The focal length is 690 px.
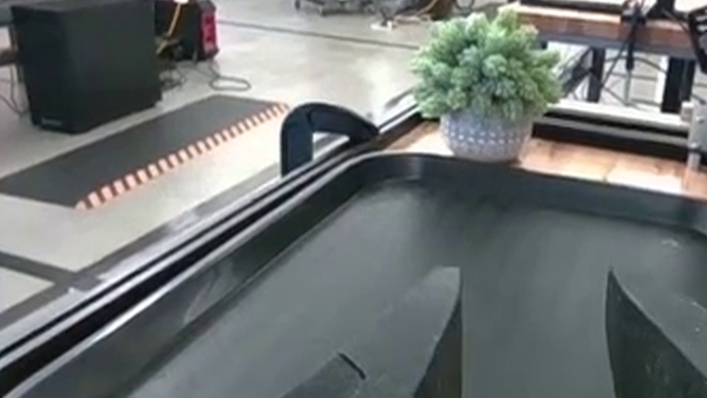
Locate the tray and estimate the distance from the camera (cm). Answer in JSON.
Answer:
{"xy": [519, 272], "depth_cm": 49.2}

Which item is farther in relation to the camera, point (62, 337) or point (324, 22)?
point (324, 22)

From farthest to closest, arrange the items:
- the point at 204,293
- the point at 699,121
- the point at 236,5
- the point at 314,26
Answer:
the point at 236,5
the point at 314,26
the point at 699,121
the point at 204,293

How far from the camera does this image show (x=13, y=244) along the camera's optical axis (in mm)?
2598

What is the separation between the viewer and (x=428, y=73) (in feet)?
2.203

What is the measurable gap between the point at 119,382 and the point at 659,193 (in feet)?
1.426

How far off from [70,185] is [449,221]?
279.2 cm

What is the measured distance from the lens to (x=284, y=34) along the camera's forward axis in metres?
5.567

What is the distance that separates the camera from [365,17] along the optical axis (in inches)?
236.48

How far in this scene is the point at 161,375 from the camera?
15.76 inches

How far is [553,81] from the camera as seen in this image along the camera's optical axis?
2.159ft

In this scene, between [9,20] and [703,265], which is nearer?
[703,265]

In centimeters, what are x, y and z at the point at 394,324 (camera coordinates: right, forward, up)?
(0.5, 8.4, -1.5)

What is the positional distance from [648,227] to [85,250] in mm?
2296

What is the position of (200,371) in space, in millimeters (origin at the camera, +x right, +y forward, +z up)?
(-82, 403, -95)

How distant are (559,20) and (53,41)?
266.3 centimetres

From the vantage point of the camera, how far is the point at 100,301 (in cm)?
43.5

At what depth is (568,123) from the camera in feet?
2.559
